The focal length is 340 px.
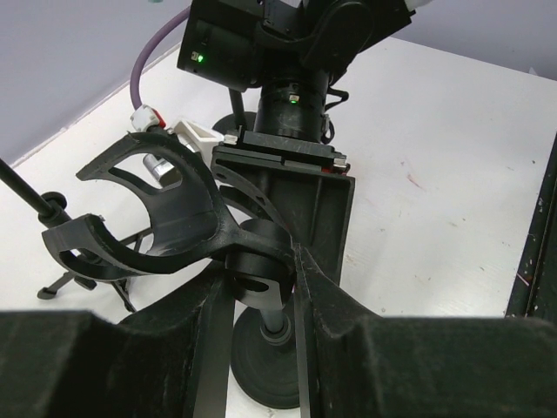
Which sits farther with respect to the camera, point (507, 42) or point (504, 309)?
point (507, 42)

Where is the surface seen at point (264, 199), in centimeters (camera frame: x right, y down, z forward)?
(-1.1, -0.9, 23.3)

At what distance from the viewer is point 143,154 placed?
53.8cm

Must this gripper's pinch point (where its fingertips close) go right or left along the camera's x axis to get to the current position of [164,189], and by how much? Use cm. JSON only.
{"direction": "left", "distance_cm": 3.2}

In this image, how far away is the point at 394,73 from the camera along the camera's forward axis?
63.3 cm

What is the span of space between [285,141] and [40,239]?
408 mm

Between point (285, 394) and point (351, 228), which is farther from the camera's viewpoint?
point (351, 228)

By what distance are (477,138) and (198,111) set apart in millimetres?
461

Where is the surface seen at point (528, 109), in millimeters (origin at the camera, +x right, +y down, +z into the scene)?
(413, -173, 562)

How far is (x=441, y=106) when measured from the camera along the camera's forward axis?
575 mm

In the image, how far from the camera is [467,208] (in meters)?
0.458

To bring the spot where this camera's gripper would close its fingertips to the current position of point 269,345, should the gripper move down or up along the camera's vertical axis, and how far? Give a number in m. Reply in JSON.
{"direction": "down", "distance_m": 0.119}

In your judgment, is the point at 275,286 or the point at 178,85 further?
the point at 178,85

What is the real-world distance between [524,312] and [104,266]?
43.9cm

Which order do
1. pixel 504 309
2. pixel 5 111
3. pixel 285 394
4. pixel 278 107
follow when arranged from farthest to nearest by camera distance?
pixel 5 111 > pixel 504 309 > pixel 285 394 > pixel 278 107

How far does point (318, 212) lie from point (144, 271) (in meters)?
0.164

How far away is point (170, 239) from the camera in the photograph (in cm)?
11.1

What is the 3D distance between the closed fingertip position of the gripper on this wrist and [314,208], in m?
0.096

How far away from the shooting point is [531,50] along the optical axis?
0.625m

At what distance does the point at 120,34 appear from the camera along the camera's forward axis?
0.622 metres

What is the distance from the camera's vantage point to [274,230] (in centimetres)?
11.1

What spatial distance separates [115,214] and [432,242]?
431 millimetres

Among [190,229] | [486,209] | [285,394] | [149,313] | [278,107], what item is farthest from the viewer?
[486,209]

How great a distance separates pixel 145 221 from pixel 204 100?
0.262 metres

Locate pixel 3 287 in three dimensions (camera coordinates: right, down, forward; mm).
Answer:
(-348, 94, 423)

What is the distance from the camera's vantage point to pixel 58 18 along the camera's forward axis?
1.725ft

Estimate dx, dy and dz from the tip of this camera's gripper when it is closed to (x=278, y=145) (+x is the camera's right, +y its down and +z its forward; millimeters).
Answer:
(4, -66, 90)
